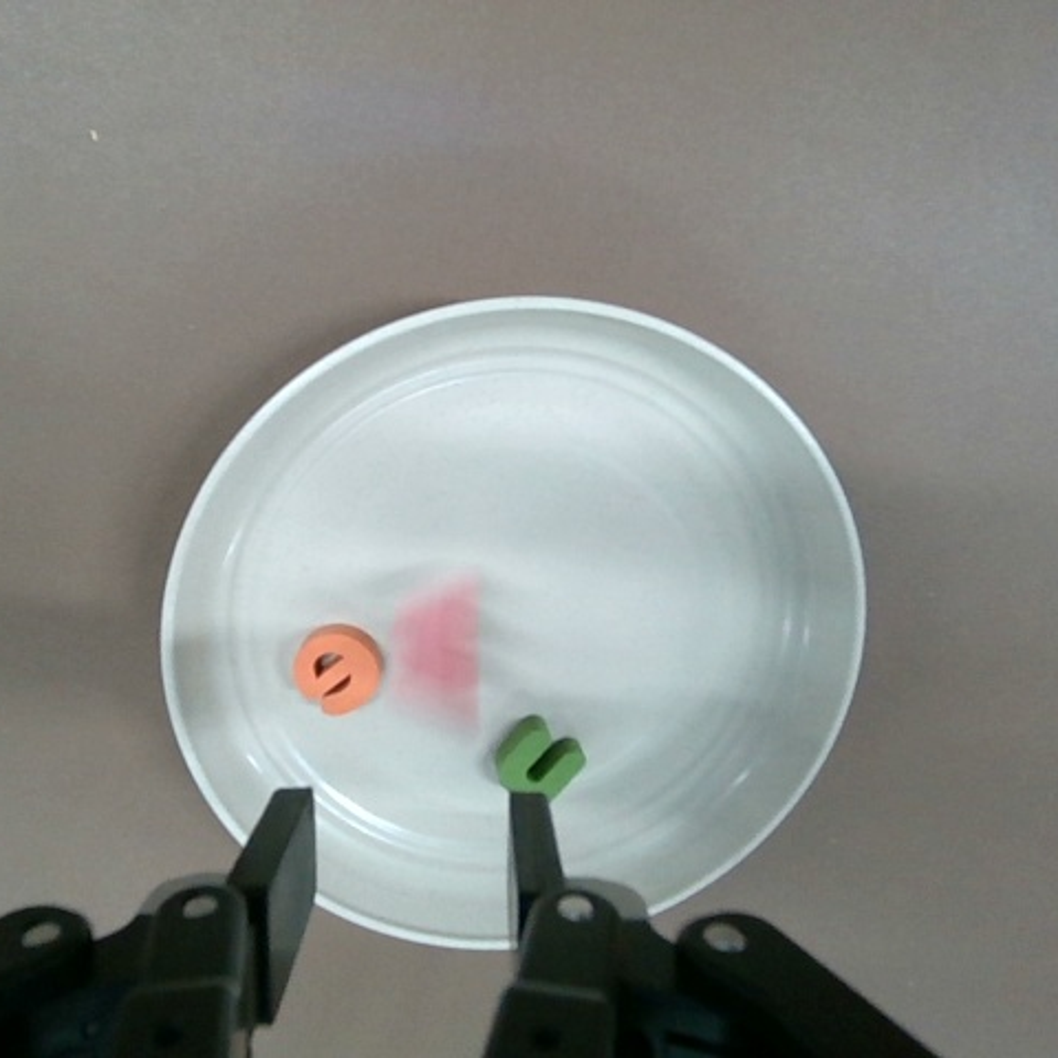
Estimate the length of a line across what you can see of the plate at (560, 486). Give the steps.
Real size ~ 19.6 cm
Opposite edges: (168, 698), (855, 538)
Size in pixels = sqrt((855 - 168)**2 + (698 - 538)**2) = 705 px
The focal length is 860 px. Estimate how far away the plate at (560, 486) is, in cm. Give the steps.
Distance = focal length * real size / size in pixels = 860 * 19.6 / 705 = 23.9 cm
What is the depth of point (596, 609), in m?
0.258
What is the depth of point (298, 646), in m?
0.253
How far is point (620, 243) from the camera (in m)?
0.234
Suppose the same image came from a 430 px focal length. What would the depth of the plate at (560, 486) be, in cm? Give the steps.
Distance = focal length * real size / size in pixels = 430 * 19.6 / 705 = 12.0 cm
